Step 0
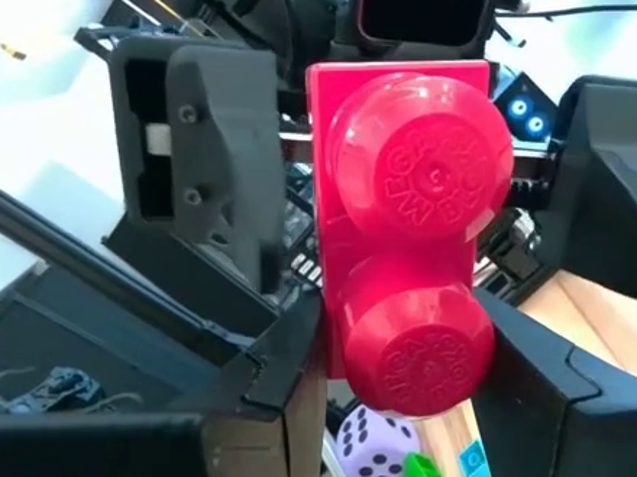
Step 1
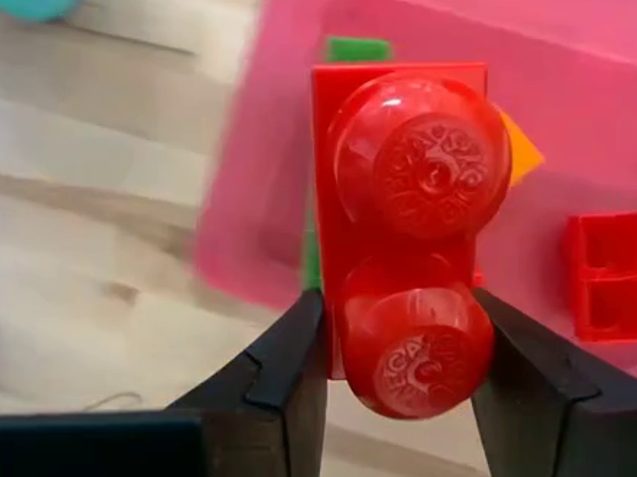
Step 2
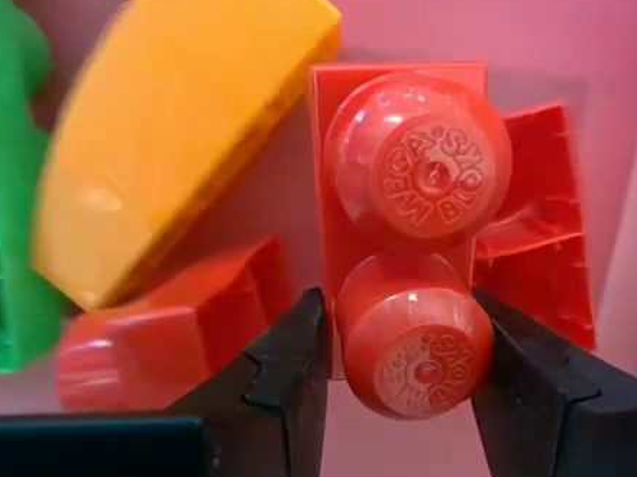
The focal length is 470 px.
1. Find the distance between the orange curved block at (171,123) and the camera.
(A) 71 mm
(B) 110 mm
(B) 110 mm
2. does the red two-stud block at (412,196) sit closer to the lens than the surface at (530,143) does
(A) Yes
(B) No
(A) Yes
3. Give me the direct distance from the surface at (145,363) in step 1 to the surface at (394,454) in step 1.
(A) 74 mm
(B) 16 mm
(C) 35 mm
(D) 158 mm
(D) 158 mm
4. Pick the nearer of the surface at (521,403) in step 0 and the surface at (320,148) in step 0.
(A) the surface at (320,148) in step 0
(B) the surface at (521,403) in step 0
(B) the surface at (521,403) in step 0
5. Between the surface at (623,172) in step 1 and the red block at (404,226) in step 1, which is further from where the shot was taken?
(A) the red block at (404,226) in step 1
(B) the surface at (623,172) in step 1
(B) the surface at (623,172) in step 1
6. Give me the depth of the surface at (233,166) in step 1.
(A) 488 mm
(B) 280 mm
(B) 280 mm
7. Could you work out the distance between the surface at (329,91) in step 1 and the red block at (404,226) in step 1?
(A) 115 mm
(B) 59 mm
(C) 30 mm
(C) 30 mm
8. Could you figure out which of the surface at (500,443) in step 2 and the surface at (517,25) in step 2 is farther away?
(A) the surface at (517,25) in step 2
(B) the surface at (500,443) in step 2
(A) the surface at (517,25) in step 2
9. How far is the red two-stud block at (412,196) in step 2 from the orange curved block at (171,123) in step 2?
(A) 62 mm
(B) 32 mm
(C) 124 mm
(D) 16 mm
(A) 62 mm
